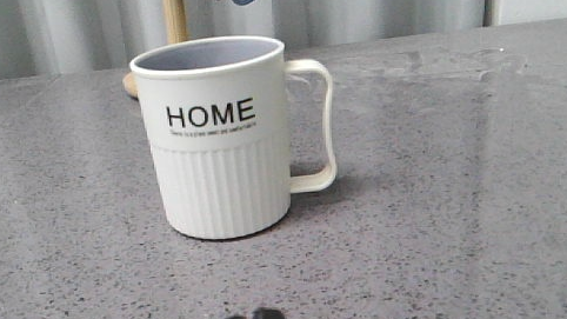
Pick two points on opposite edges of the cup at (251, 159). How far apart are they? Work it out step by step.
True span: about 11.3 cm
Endpoints: (221, 37), (268, 227)
Apparent span = sqrt((268 - 221)^2 + (227 - 37)^2) = 196 px
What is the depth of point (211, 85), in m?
0.27
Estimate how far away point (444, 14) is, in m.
0.72
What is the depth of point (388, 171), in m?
0.37
